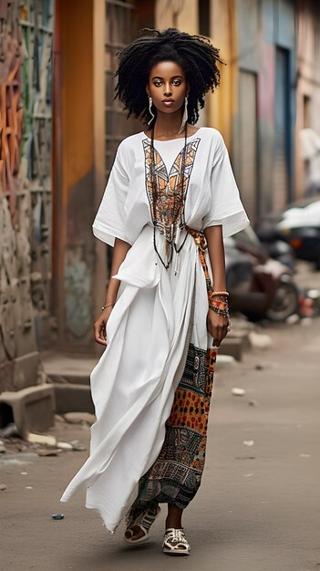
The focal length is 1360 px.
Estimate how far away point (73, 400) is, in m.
9.070
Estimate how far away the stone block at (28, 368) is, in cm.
839.1
